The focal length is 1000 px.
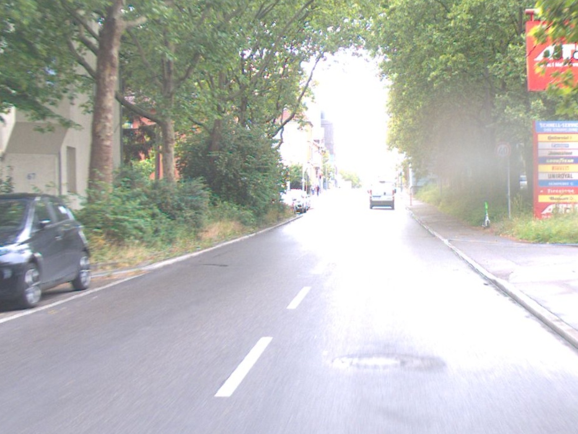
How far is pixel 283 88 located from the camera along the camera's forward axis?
53497 mm

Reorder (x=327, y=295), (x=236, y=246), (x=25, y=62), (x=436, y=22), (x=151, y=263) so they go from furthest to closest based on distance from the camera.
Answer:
(x=436, y=22) → (x=236, y=246) → (x=25, y=62) → (x=151, y=263) → (x=327, y=295)

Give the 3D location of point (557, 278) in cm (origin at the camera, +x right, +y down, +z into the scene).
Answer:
(456, 100, 1667)

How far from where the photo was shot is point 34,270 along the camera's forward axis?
560 inches

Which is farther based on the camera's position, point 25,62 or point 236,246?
point 236,246

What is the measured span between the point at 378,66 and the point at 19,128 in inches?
1115

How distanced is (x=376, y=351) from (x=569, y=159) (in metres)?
27.2

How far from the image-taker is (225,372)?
894 centimetres

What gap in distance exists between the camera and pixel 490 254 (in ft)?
81.1

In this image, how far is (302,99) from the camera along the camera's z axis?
63.1 m

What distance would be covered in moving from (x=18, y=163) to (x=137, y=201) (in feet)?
45.3

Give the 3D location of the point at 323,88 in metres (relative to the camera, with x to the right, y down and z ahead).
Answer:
(2.12, -7.70, 62.78)

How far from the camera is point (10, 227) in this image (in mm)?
14422

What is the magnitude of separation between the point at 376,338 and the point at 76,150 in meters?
29.6

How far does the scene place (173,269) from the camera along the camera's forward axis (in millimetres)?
20595

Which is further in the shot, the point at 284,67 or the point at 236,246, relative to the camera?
the point at 284,67

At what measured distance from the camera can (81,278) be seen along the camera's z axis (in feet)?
54.2

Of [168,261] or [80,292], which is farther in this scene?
[168,261]

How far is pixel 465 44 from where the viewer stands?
41967 mm

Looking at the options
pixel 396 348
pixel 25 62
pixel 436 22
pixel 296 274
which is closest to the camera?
pixel 396 348

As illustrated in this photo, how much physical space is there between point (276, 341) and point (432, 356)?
73.8 inches

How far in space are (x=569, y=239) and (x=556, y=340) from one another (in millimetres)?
18826

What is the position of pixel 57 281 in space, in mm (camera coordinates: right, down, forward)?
(-3359, 899, 15219)
